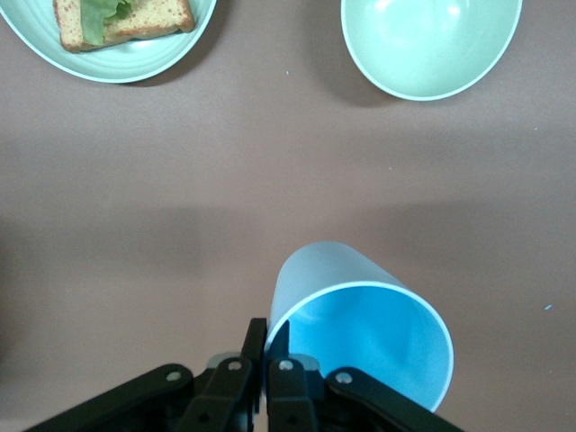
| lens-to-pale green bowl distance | 306mm. |
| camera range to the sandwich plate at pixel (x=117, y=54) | 319mm. |
